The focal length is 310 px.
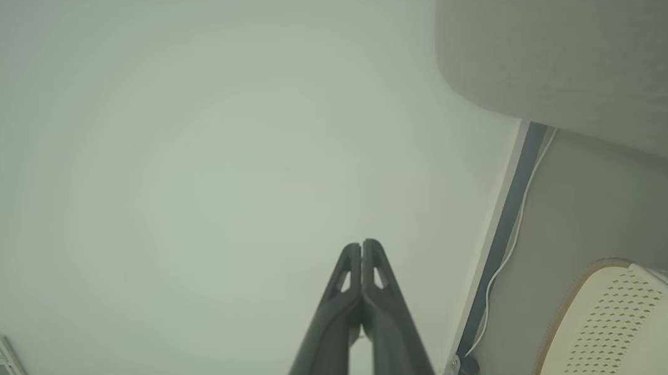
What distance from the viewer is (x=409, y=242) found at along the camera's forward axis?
77.7 centimetres

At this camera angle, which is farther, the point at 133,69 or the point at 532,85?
the point at 133,69

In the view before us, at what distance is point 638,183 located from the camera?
1.495ft

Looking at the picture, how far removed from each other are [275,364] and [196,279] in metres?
0.366

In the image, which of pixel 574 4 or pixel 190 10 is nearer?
pixel 574 4

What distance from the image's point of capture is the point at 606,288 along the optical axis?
1.247 ft

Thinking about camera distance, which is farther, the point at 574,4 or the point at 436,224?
the point at 436,224

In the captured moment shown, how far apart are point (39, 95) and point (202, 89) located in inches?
11.34

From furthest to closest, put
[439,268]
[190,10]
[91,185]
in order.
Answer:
[439,268]
[91,185]
[190,10]

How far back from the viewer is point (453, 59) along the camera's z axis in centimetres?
39.2

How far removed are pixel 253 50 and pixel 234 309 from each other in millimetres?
621

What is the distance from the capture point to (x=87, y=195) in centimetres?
67.1

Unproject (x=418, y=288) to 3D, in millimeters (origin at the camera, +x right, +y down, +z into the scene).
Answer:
(239, 288, 837)

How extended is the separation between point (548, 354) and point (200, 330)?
2.670 feet

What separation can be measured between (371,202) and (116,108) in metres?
0.538

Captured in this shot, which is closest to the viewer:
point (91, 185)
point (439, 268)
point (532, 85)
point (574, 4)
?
point (574, 4)

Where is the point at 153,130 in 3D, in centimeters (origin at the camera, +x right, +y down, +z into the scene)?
(-34.9, -10.9, 63.8)

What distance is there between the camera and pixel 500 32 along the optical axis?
0.881ft

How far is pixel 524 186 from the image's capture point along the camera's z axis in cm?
73.0

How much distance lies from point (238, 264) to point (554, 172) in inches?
30.09

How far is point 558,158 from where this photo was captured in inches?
25.06

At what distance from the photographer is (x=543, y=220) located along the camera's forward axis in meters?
0.667

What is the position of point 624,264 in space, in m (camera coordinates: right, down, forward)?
(0.341, 0.089, 0.319)
